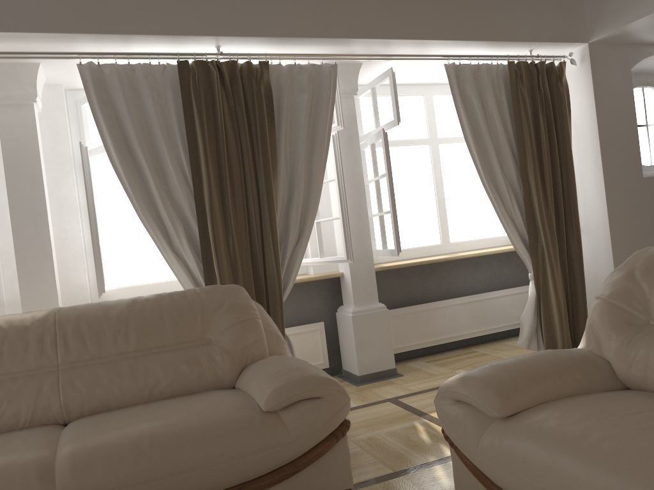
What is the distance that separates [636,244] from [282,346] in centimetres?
312

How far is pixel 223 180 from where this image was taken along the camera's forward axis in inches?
132

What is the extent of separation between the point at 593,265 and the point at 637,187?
69 centimetres

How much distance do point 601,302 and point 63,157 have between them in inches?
132

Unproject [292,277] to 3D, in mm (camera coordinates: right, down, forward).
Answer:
(-215, 203, 3566)

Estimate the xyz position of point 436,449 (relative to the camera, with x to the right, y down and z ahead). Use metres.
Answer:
(0.52, 0.98, 2.71)

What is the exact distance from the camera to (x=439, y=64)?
4.38 metres

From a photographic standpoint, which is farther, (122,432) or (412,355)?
(412,355)

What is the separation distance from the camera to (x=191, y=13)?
3.22 meters

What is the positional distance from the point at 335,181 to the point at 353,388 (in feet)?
4.76

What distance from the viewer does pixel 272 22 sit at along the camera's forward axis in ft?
11.1

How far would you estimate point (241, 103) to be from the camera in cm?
342

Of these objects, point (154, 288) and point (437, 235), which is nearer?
point (154, 288)

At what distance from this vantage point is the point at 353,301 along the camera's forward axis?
13.5ft

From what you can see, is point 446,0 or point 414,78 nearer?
point 446,0

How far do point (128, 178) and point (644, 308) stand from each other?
263 centimetres

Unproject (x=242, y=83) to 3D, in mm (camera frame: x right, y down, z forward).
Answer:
(-518, -991, 3467)

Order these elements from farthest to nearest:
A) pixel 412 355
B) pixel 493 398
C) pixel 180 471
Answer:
pixel 412 355, pixel 180 471, pixel 493 398

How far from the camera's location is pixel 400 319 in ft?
14.8

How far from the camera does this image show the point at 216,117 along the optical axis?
337cm

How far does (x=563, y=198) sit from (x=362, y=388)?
210 centimetres

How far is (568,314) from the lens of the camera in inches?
171

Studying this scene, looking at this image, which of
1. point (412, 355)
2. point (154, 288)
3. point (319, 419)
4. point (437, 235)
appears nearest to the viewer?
point (319, 419)
